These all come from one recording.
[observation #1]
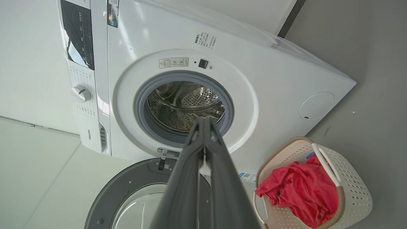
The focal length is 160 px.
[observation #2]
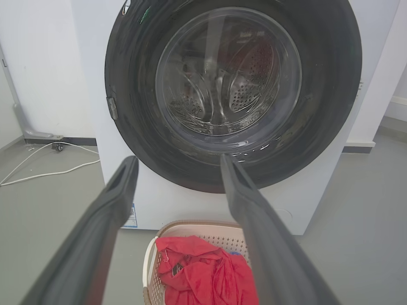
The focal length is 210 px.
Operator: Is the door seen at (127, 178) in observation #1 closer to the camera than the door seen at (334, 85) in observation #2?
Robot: no
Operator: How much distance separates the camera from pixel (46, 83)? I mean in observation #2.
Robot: around 965 mm
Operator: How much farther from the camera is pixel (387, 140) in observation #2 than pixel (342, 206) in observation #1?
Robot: 1078 mm
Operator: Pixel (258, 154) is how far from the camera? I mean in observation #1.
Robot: around 650 mm
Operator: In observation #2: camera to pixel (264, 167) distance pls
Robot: around 492 mm
